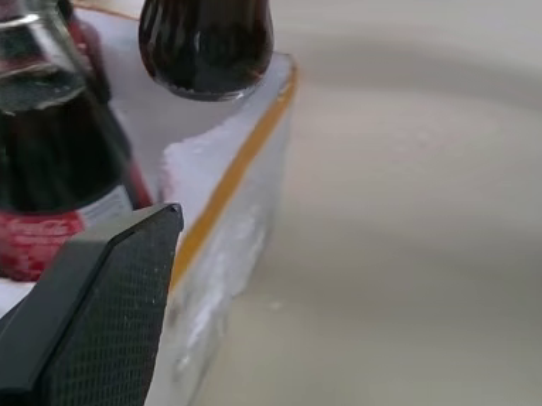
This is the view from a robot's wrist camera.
**Estimate, in the real 3D scene, the distance from the spot at pixel (115, 365) to the spot at pixel (433, 112).**
roughly 0.370 metres

**Quick check: how far is the spot at pixel (50, 23) from the spot at pixel (47, 327)?**
roughly 0.120 metres

**The spot at pixel (399, 157) from the spot at pixel (159, 71), distance?**
roughly 0.190 metres

